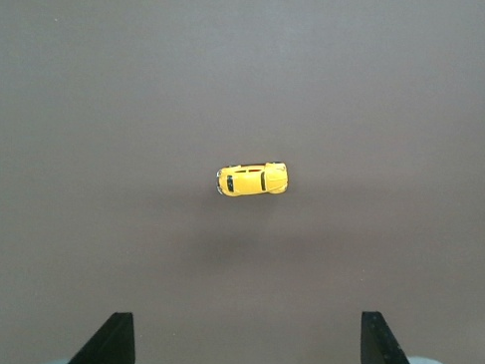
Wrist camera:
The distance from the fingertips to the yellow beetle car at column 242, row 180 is 42.2 cm.
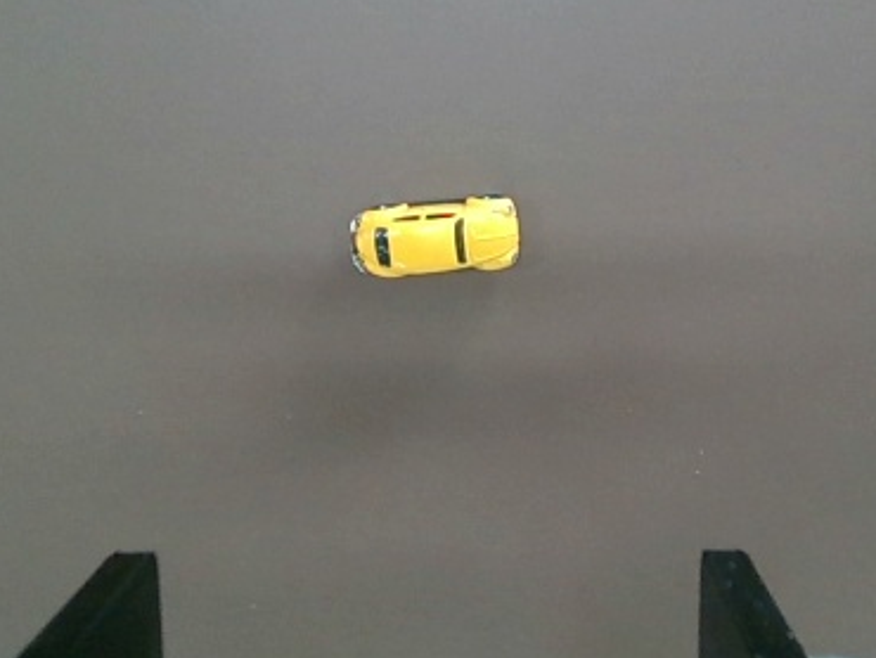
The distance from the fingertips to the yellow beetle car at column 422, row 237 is 42.1 cm.
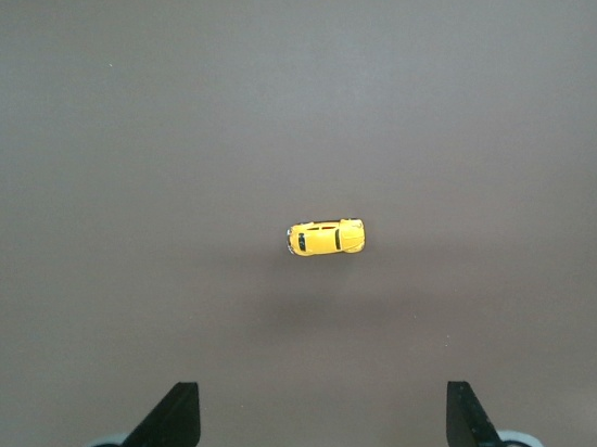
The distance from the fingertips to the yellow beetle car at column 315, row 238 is 42.2 cm.
